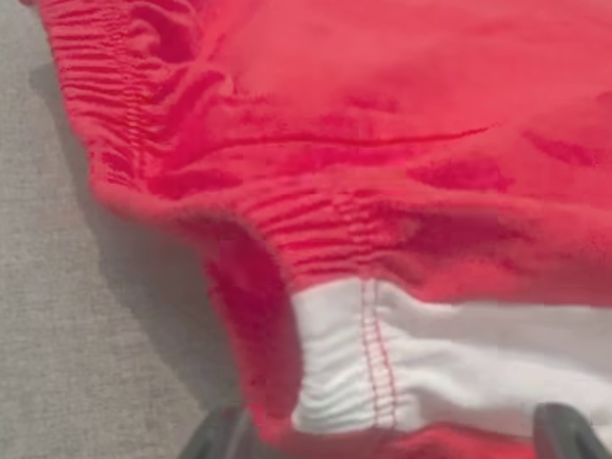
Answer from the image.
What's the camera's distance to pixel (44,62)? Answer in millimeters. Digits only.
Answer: 252
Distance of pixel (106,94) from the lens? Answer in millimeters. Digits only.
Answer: 189
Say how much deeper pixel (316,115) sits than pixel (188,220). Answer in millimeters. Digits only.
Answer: 45
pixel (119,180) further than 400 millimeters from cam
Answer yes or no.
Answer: No
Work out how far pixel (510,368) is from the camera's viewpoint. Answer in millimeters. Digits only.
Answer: 134
